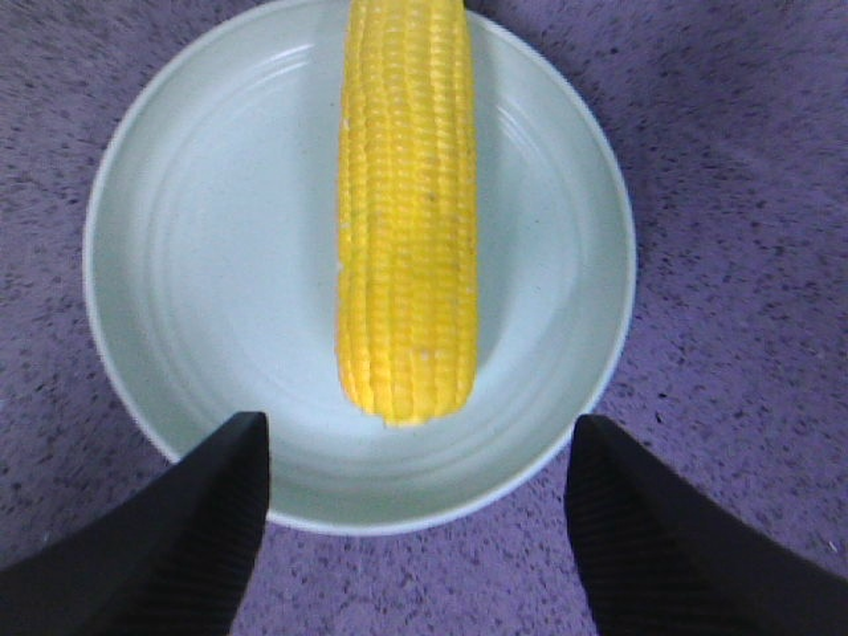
You point straight at the plate after moving 0.076 meters to the left and 0.010 meters up.
The forward distance from the fingertips along the tool axis to the plate is 0.130 meters.
